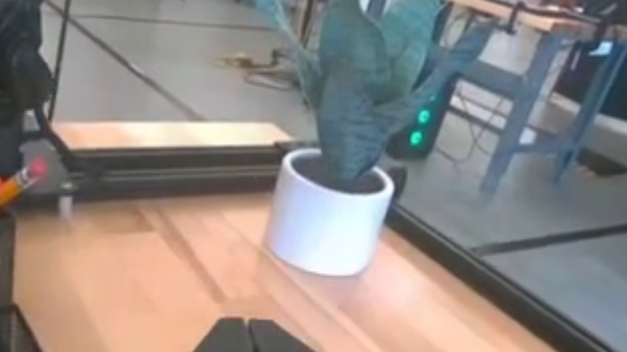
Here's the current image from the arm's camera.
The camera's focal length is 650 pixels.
Q: I want to know how far point [477, 67] is from the camera. [centimetres] Number only.
A: 361
Q: Which of these is closer to the viewer: point [222, 103] or point [187, 258]?
A: point [187, 258]
Q: Please give distance of point [222, 103] from point [531, 198]. [centimetres] Number only.
A: 169
Q: Check the photo: how much farther is point [531, 198] than point [545, 268]? [centimetres] Number only.
A: 77
Q: Camera-wise, point [485, 107] or point [362, 226], which is closer?
A: point [362, 226]
Q: Using depth, how far is point [485, 107] from point [545, 268]? [centimetres] Number only.
A: 123
Q: How far off is point [362, 226] from point [187, 258]? [centimetres] Number only.
A: 14
